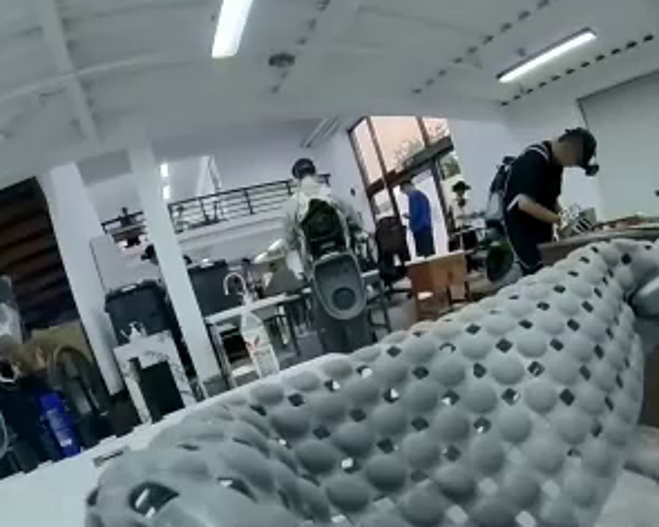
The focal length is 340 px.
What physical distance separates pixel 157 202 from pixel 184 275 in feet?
2.336

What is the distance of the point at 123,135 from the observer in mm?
2868

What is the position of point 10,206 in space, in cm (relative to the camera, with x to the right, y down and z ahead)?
(-312.9, -82.3, 268.9)

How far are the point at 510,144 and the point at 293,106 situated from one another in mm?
3423

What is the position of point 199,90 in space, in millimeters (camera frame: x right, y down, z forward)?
(-1130, -1650, 3020)

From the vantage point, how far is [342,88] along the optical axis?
3.790 m

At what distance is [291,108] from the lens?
12.660 ft

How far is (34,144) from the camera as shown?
8.150 ft

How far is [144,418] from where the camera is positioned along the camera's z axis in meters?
2.095

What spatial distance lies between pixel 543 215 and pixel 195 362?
277.4 cm

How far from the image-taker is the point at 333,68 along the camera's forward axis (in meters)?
3.386

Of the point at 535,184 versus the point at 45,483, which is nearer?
the point at 45,483

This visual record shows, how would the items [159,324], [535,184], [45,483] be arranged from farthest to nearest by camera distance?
1. [159,324]
2. [535,184]
3. [45,483]

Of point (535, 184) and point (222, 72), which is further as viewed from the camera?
point (222, 72)

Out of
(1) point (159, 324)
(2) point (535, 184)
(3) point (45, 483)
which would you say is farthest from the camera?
(1) point (159, 324)

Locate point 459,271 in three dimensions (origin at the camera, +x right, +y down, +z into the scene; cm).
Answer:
(151.0, 4.5, 393.6)

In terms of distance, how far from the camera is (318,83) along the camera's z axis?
11.718 ft

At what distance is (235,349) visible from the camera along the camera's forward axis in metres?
3.099

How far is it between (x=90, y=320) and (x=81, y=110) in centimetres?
179.1

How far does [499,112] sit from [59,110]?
5.612 m

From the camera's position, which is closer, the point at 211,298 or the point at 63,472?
the point at 63,472

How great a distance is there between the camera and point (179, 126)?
3.329m

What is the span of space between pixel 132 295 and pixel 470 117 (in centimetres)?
489.2
